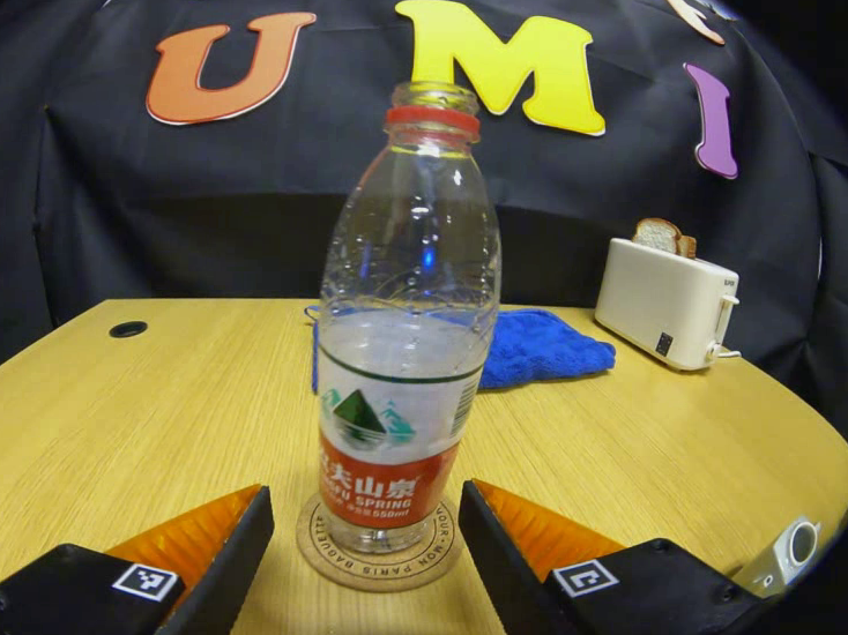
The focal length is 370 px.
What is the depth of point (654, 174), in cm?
42.7
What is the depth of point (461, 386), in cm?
10.7
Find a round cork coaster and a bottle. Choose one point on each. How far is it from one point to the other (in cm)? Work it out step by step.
Round cork coaster: pixel (365, 570), depth ≈ 13.7 cm
Bottle: pixel (411, 279), depth ≈ 9.4 cm
Difference in the image plane ≈ 13.4 cm
Depth difference = 13.7 − 9.4 = 4.3 cm
Distance = √(difference in the image plane² + depth difference²) = √(13.4² + 4.3²) = 14.1 cm
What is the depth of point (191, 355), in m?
0.345
